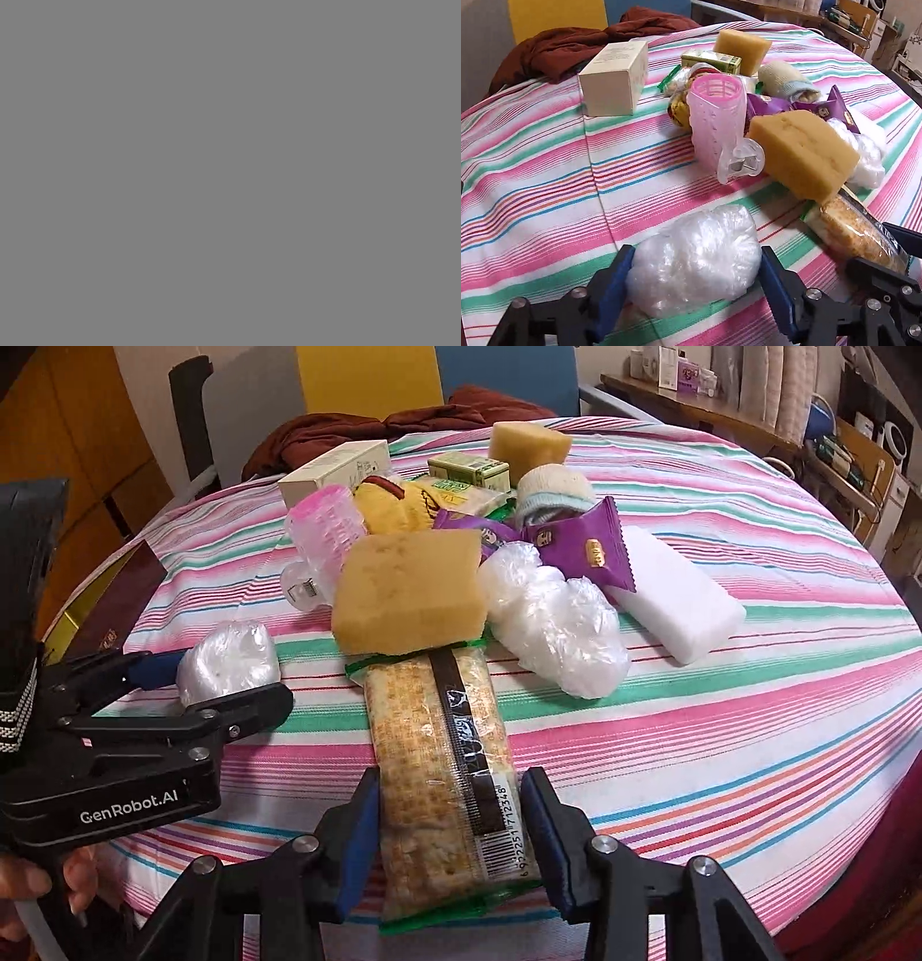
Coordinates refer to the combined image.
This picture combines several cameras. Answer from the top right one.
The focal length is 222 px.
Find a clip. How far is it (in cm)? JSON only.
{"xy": [751, 153], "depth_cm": 12.2}
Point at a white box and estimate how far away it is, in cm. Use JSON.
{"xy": [614, 82], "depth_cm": 17.5}
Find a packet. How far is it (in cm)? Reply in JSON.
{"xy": [859, 233], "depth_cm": 11.3}
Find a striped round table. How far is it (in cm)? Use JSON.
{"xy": [535, 190], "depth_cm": 14.5}
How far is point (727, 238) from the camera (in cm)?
10.1
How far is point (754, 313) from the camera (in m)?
0.11
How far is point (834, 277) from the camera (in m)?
0.12
